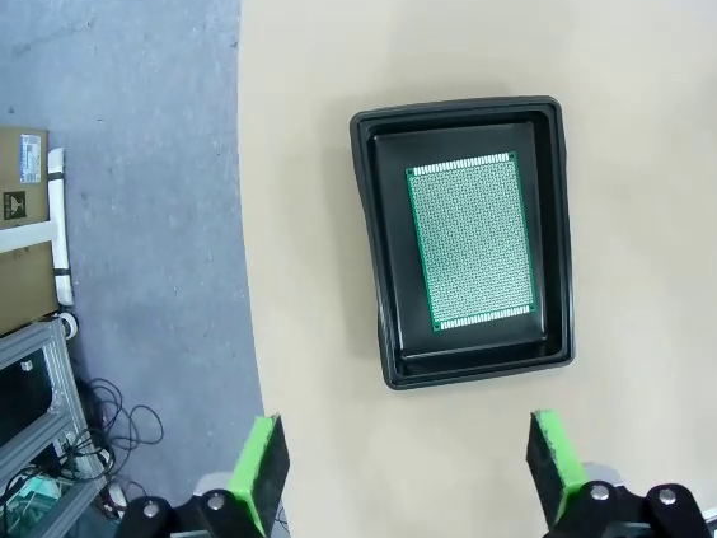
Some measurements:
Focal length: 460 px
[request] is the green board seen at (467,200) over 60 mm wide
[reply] yep
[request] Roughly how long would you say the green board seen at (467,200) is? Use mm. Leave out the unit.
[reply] 119
